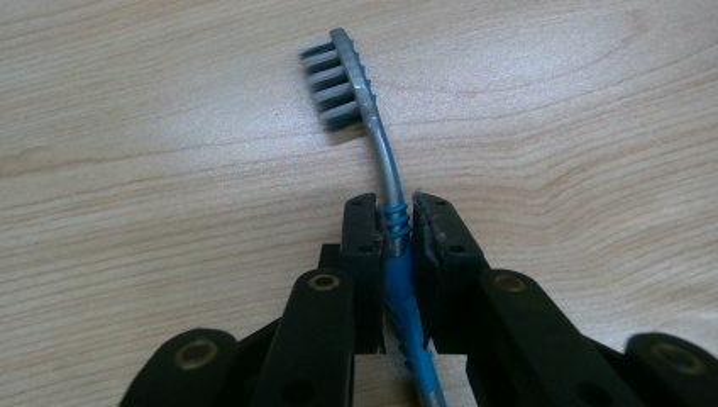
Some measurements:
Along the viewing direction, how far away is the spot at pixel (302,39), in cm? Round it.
12 cm.
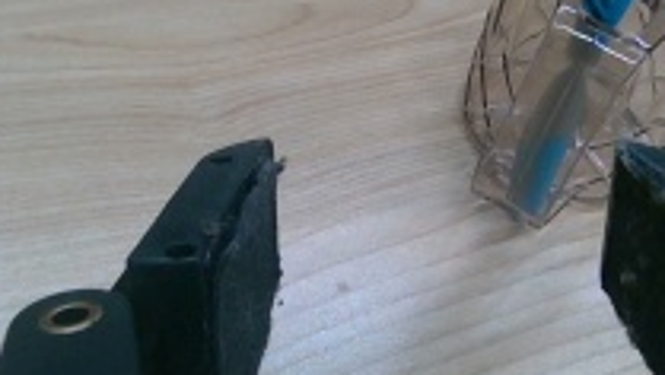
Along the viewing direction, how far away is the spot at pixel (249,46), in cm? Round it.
24 cm.
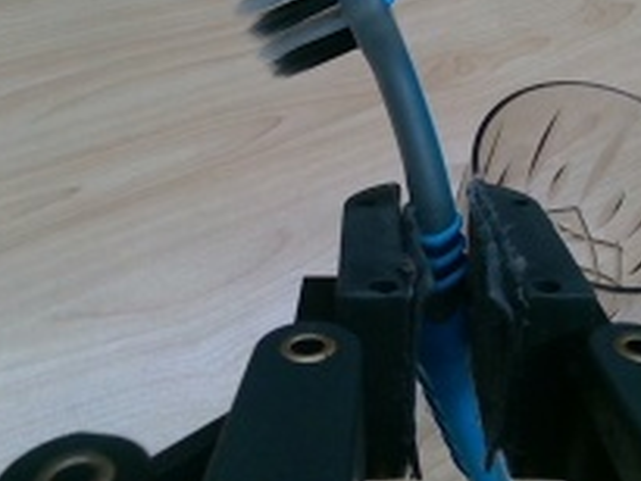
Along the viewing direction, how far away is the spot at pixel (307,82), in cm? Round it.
34 cm.
